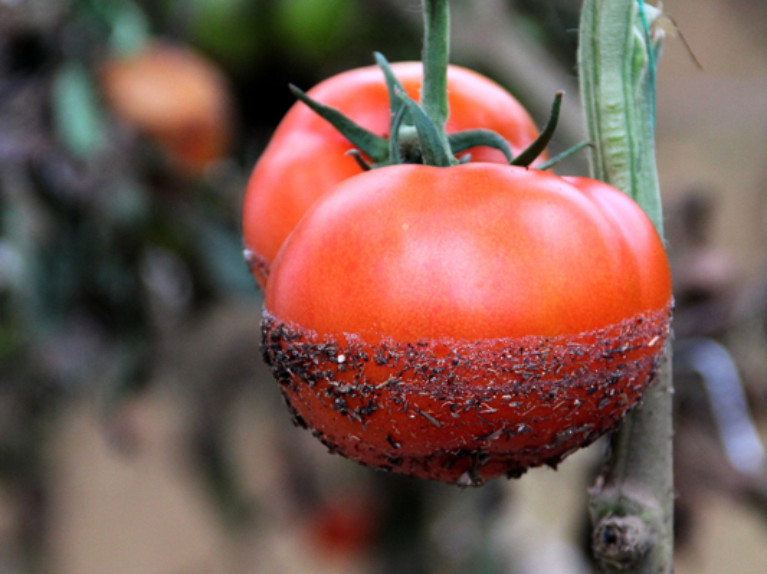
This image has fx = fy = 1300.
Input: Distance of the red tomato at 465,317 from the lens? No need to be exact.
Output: From the lens, the red tomato at 465,317 is about 24 centimetres away.
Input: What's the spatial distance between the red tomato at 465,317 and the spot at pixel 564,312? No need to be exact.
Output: The red tomato at 465,317 and the spot at pixel 564,312 sit about 2 centimetres from each other.
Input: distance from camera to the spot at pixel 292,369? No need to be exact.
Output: The spot at pixel 292,369 appears at a camera distance of 26 centimetres.
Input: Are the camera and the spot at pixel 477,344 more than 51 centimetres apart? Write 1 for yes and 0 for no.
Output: 0
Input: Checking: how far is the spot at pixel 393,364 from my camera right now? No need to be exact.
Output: The camera depth at the spot at pixel 393,364 is 25 centimetres.
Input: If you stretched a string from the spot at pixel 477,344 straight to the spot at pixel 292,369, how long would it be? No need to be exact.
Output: Going straight from the spot at pixel 477,344 to the spot at pixel 292,369 covers 4 centimetres.
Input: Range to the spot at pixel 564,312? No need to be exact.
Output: The spot at pixel 564,312 sits 25 centimetres from the camera.
